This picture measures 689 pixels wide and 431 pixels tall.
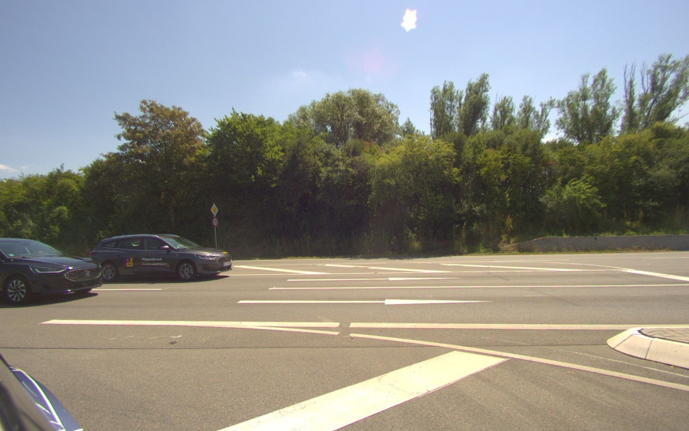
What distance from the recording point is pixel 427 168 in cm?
2203

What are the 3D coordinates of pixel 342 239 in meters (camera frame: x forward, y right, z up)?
(23.64, -0.13, -1.49)

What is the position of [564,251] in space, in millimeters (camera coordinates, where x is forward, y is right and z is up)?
(20746, 12255, -1935)

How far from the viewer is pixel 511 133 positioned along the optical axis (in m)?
27.9

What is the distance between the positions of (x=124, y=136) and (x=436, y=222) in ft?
70.9

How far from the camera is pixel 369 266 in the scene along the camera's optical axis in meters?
15.0

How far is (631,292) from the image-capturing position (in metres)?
7.49

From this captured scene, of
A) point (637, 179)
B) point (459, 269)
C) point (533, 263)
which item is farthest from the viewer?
point (637, 179)

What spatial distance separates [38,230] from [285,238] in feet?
62.2

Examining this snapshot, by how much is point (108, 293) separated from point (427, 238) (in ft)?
58.5

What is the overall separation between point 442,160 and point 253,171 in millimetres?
11882

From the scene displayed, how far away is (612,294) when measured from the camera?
7187mm

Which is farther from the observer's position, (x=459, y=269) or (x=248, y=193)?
(x=248, y=193)

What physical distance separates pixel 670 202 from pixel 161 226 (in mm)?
32341

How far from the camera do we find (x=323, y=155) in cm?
2576

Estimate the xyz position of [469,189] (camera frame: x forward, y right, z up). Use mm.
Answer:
(24753, 8372, 1661)

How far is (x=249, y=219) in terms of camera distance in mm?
25656

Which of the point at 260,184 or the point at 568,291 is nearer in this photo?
the point at 568,291

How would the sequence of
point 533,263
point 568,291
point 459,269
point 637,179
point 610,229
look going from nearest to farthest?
point 568,291
point 459,269
point 533,263
point 610,229
point 637,179

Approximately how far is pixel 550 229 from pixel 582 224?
1.87m

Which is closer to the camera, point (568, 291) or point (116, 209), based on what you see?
point (568, 291)

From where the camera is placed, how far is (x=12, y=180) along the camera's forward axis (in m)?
30.9

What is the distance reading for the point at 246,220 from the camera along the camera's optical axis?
1022 inches
